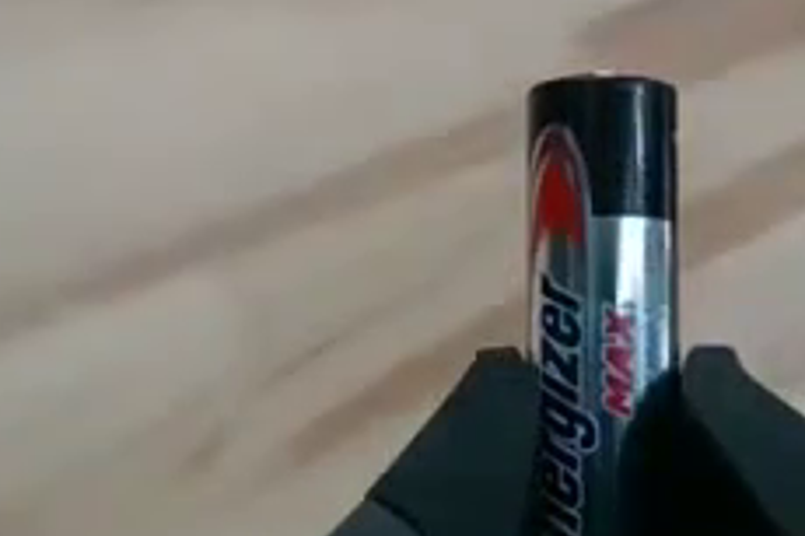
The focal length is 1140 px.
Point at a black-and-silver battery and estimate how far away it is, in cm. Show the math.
Location: (600, 331)
Edges: (533, 359), (677, 359)
Span in pixels = 677 − 533 = 144 px
Real span ≈ 1.2 cm
Depth = focal length × real span / span in pixels = 1140 × 1.2 / 144 = 9.5 cm
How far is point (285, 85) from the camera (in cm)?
24.7
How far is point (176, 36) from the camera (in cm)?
23.9
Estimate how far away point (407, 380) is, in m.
0.234
